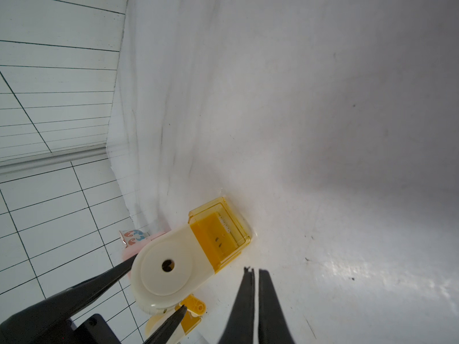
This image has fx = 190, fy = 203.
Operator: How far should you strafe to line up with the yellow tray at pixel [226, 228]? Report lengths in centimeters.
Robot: Roughly 2.7 cm to the left for the yellow tray at pixel [226, 228].
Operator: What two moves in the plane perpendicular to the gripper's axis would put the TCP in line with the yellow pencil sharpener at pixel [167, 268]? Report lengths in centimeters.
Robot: Aligning the claw with the yellow pencil sharpener at pixel [167, 268] in the end effector's frame takes 6.8 cm to the left and 3.7 cm down.
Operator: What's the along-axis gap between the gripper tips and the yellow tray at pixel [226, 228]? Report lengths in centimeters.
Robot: 6.6 cm or so.
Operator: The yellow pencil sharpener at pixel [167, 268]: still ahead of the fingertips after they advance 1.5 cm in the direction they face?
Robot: Yes.
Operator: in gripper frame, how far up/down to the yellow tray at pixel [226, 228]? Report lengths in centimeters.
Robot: The gripper's vertical error to the yellow tray at pixel [226, 228], expressed in its own frame, is 2.7 cm down.
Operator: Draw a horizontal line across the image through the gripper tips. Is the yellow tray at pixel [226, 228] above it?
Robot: Yes.
